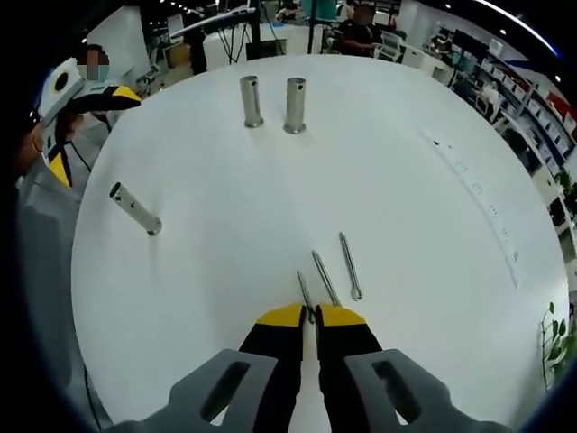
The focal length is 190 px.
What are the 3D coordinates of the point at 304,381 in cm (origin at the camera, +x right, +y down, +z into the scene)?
(0.3, 10.9, 9.5)

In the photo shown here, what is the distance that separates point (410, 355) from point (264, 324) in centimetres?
11.7

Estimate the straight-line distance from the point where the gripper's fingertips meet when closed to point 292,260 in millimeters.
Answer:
36

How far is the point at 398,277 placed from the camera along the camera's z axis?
0.132 meters

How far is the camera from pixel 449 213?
163 millimetres

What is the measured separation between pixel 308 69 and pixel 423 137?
0.953ft

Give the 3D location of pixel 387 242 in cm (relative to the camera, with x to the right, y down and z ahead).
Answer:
(7.2, 1.8, 14.6)

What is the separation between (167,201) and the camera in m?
0.156

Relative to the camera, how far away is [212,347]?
0.102m

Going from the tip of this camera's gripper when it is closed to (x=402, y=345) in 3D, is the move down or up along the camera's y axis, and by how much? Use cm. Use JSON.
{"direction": "down", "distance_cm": 3.3}

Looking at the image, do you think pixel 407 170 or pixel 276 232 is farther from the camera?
pixel 407 170

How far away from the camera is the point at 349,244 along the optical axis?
144 mm

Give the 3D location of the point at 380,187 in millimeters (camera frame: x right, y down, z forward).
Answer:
(78, -32, 173)

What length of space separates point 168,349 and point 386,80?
60.2 centimetres

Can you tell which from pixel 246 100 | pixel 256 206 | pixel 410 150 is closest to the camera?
pixel 256 206

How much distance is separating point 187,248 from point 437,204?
24.7 cm

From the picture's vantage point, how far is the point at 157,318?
0.105 meters

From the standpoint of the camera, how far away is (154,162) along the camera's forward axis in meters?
0.183

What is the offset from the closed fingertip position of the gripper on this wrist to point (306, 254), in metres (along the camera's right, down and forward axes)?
(0.001, -0.036, 0.014)

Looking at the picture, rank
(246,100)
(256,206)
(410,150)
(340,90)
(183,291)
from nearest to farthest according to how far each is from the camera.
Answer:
(183,291) → (256,206) → (246,100) → (410,150) → (340,90)

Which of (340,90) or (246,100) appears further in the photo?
(340,90)

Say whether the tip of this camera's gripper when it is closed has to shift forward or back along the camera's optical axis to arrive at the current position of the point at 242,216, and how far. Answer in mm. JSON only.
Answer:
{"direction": "forward", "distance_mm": 27}

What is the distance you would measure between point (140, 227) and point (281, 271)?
0.494 feet

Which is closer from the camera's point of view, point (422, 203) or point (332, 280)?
point (332, 280)

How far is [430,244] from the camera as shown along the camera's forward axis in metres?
0.146

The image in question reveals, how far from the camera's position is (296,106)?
17.7 cm

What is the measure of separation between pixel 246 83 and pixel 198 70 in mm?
3634
